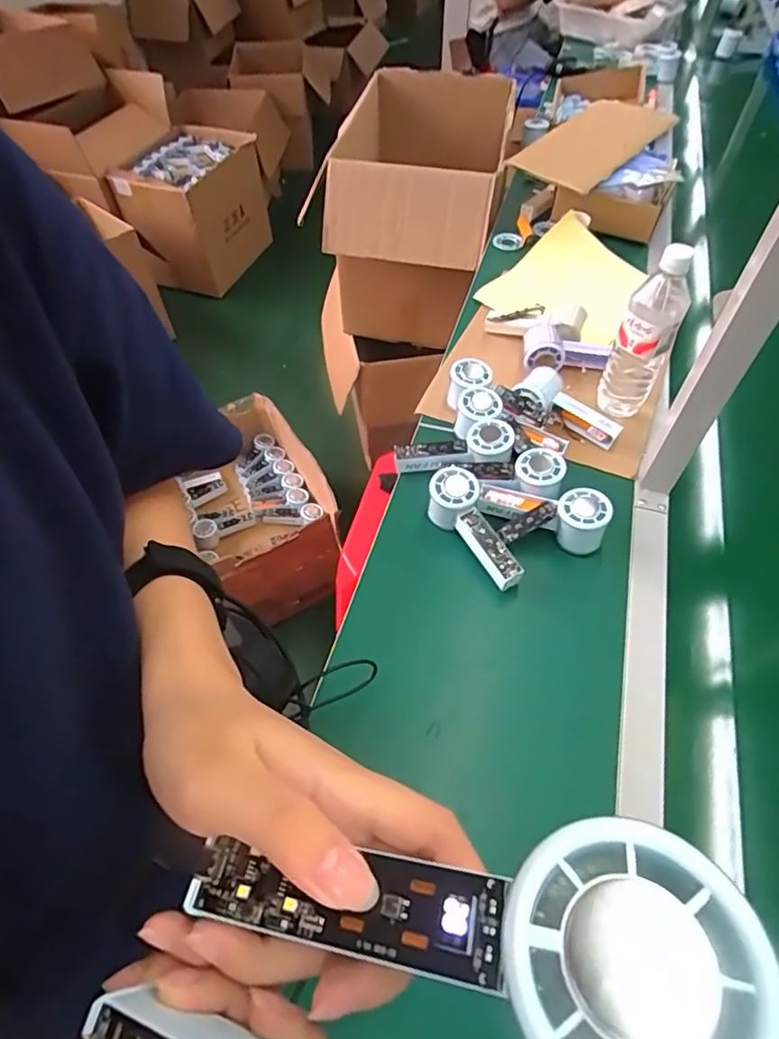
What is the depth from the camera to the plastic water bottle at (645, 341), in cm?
70.1
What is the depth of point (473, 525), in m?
0.628
